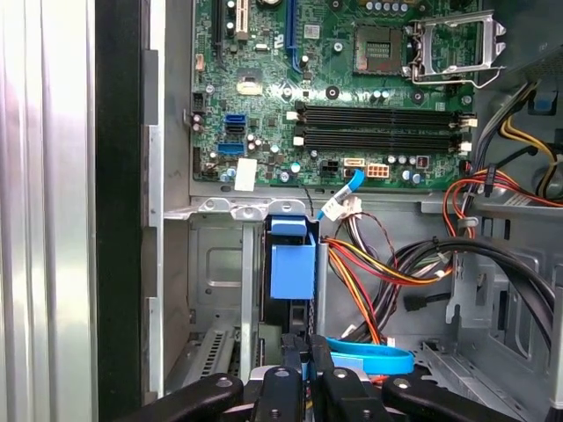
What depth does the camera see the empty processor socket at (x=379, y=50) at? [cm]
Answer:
29.8 centimetres
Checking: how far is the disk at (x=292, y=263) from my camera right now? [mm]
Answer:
167 millimetres
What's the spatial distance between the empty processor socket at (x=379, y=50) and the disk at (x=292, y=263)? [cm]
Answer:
22.5 centimetres
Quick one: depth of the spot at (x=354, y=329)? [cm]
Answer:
26.0 centimetres
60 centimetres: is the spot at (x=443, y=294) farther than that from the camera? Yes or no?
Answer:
No
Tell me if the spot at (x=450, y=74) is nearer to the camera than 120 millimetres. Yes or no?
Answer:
No
